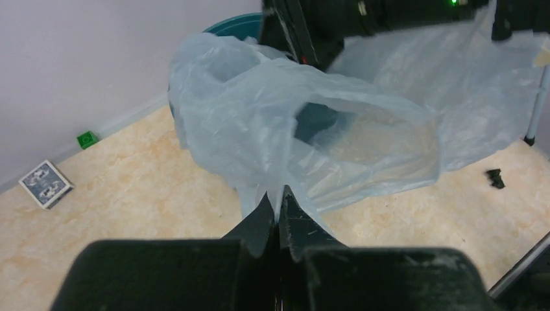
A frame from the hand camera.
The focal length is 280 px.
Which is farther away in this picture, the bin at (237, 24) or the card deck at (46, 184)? card deck
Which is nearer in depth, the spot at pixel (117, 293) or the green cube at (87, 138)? spot at pixel (117, 293)
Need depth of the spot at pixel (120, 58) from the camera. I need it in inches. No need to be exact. 22
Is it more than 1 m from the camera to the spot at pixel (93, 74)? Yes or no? No.
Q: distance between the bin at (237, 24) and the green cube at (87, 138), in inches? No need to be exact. 18
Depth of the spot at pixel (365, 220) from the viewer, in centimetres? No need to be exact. 56
